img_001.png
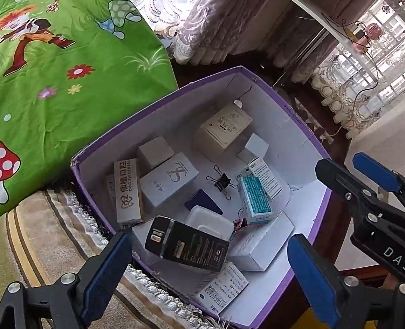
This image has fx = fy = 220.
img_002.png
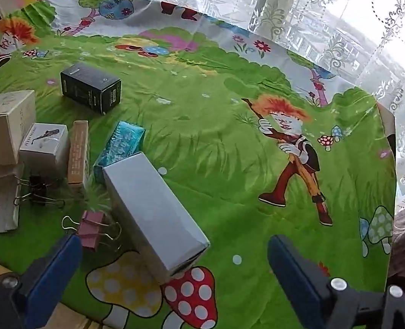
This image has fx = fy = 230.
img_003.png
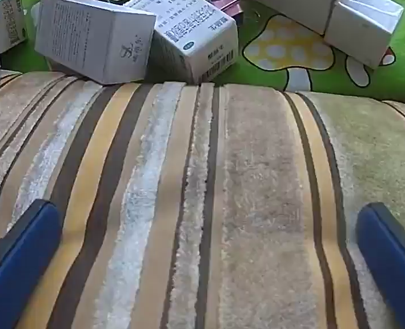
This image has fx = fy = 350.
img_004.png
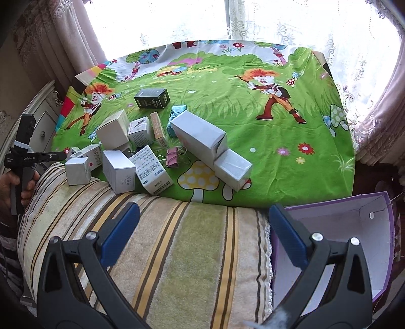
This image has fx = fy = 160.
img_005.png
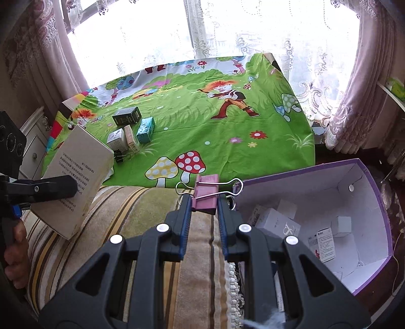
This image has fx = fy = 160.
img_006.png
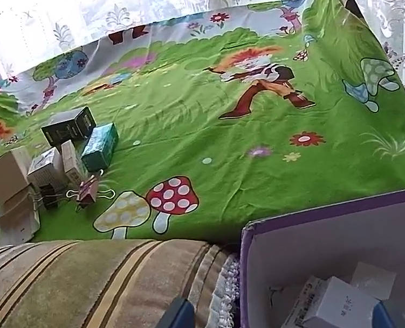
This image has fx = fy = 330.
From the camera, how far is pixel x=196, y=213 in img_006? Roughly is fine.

12 in

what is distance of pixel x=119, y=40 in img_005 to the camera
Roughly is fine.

21 in

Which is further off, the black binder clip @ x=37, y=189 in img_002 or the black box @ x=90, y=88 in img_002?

the black box

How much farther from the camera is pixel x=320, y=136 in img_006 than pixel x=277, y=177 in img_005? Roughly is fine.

4 in

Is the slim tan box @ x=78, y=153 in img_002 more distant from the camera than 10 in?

no

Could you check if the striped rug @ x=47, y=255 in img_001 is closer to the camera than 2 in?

no

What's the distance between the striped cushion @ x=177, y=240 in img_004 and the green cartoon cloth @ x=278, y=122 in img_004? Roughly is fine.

11 in

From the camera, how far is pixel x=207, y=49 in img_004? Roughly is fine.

21 in

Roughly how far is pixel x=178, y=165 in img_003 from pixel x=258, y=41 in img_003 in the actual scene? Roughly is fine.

6 in

